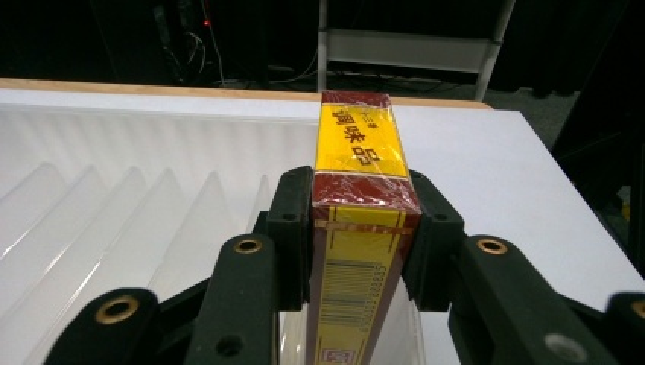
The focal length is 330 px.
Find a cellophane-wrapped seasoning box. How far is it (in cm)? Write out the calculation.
Pixel: (365, 212)
Edges: (314, 227), (414, 231)
Size in the image = sqrt((414 - 314)^2 + (231 - 227)^2) = 100 px
Physical size ≈ 2.4 cm
Depth = focal length * physical size / size in the image = 330 * 2.4 / 100 = 7.9 cm
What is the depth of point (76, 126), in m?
0.178
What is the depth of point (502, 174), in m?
0.276
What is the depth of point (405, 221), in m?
0.078
